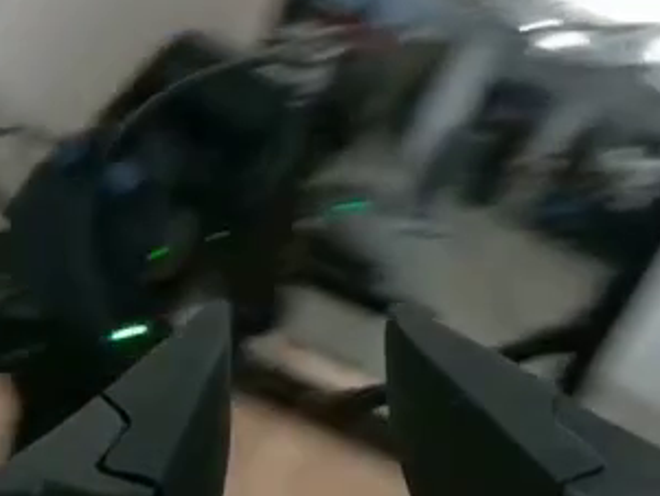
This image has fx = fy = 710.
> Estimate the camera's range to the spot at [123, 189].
28.9 cm from the camera.
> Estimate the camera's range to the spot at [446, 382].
8.3 cm from the camera.
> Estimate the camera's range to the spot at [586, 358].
78.3 cm from the camera.
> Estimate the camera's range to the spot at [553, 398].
7.8 cm from the camera.
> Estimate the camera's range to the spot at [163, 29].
53.2 cm from the camera.
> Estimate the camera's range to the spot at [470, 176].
396.7 cm from the camera.
